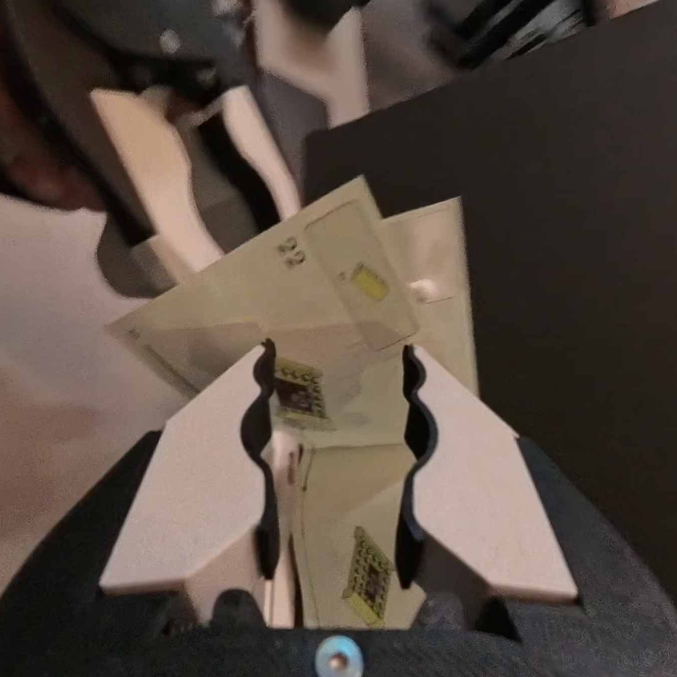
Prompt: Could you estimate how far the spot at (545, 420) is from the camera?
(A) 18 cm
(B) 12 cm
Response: A

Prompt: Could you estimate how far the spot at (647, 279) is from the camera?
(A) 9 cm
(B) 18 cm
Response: B

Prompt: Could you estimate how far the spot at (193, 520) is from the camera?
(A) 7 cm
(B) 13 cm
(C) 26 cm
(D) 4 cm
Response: A

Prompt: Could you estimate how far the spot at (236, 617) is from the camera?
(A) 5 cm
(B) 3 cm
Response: A

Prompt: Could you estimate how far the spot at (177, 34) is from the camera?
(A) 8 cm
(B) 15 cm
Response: B

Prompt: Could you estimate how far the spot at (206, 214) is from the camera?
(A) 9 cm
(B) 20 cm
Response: B

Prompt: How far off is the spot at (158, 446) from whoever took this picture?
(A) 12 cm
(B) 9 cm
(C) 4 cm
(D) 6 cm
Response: B

